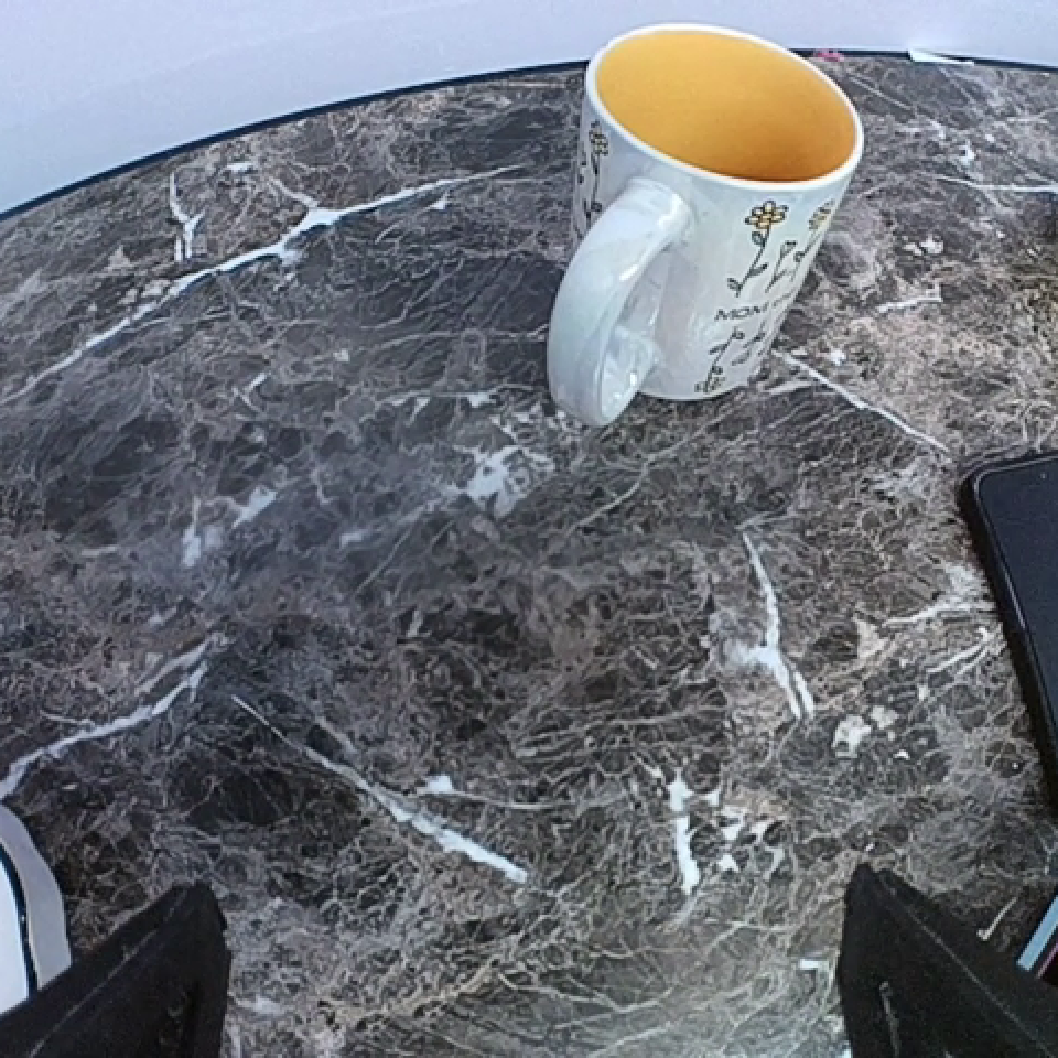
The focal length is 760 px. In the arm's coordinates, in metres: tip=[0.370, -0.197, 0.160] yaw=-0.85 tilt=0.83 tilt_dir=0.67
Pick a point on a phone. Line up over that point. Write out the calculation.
Phone: at (1056, 571)
Where the gripper would land: (514, 881)
Offset right in the image ≈ 0.221 m
Offset up in the image ≈ 0.094 m
Image right, in the arm's axes = (cos(yaw), sin(yaw)) = (cos(-0.85), sin(-0.85)) = (0.660, -0.751)
Image up, in the arm's axes = (-sin(yaw), cos(yaw)) = (0.751, 0.660)
Move = offset right × image right + offset up × image up = 0.221 × (0.660, -0.751) + 0.094 × (0.751, 0.660) = (0.216, -0.104) m
Goal = tip + move = (0.370, -0.197) + (0.216, -0.104) = (0.586, -0.301) m
Distance to move = √(0.216² + (-0.104)²) = 0.240 m
Lined up to begin with (within 0.02 m)? 0.240 ≥ 0.02, so no
